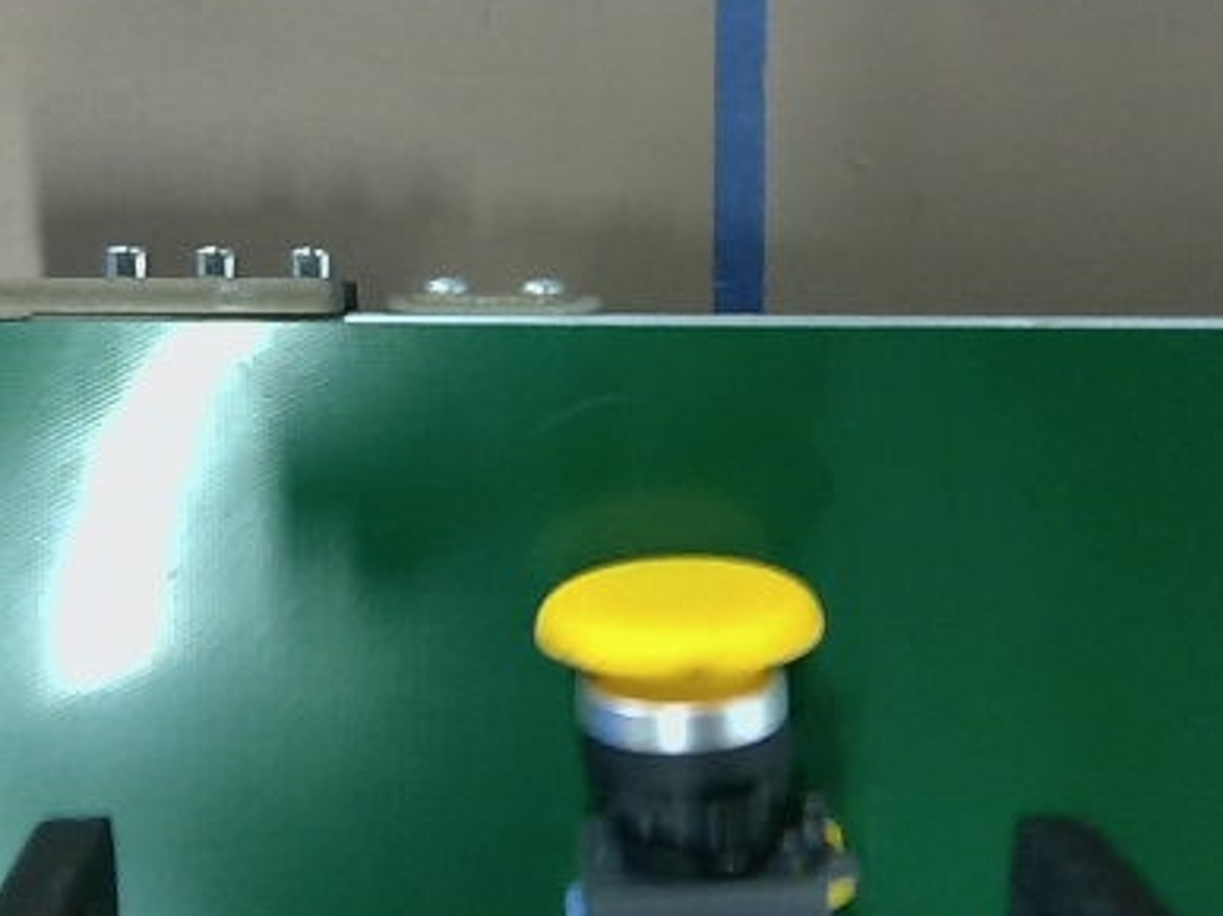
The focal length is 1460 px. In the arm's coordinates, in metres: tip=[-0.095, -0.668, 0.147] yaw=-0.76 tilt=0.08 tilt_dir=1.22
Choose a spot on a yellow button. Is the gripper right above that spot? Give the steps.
Yellow button: at (662, 630)
Where the gripper would land: (557, 671)
Gap right in the image ≈ 0.016 m
Gap up in the image ≈ 0.008 m
Image right, in the arm's axes = (cos(yaw), sin(yaw)) = (cos(-0.76), sin(-0.76)) = (0.725, -0.689)
Image up, in the arm's axes = (-sin(yaw), cos(yaw)) = (0.689, 0.725)
Move = gap right * image right + gap up * image up = 0.016 * (0.725, -0.689) + 0.008 * (0.689, 0.725) = (0.017, -0.005) m
Target = tip + move = (-0.095, -0.668) + (0.017, -0.005) = (-0.078, -0.673) m
Length of the move = sqrt(0.017^2 + (-0.005)^2) = 0.018 m
Lined up (within 0.02 m)? 0.018 < 0.02, so yes
